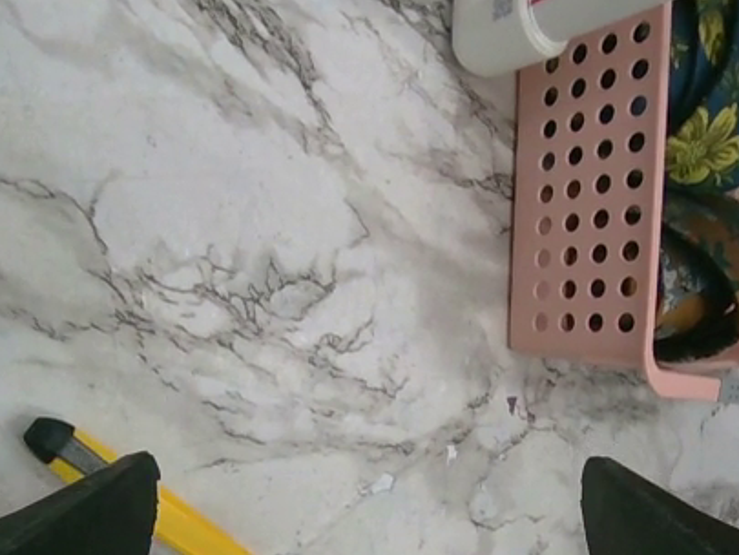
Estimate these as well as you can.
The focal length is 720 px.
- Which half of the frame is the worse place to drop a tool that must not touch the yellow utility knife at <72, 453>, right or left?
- left
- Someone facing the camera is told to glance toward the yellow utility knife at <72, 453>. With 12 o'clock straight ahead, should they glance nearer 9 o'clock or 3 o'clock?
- 3 o'clock
